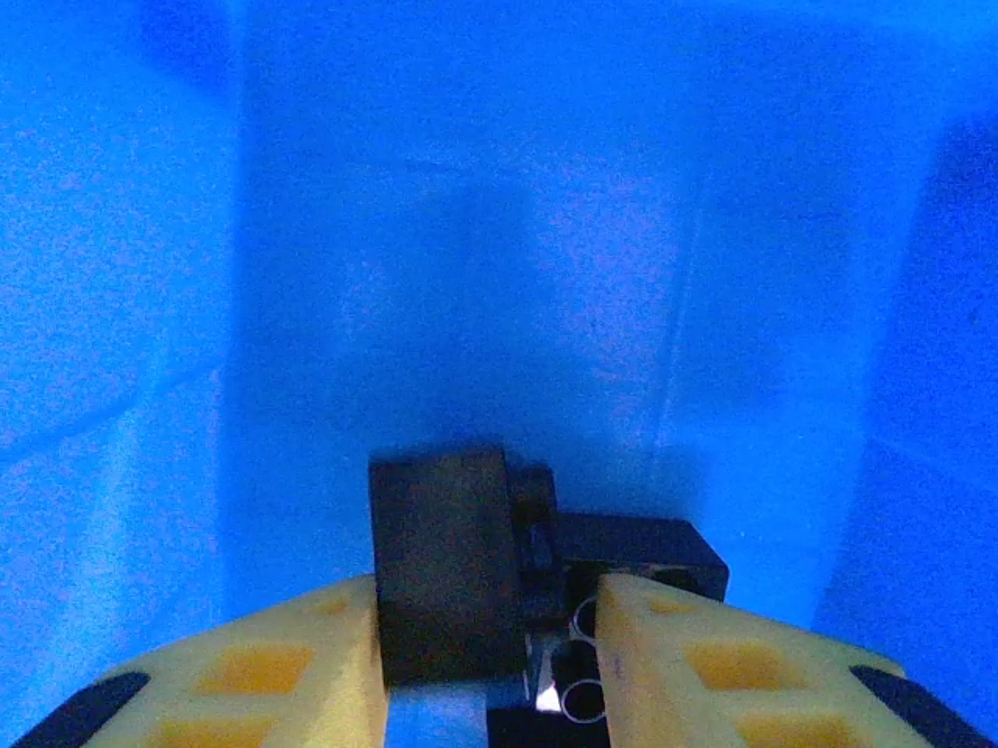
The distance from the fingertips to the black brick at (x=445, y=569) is 0.019 metres.
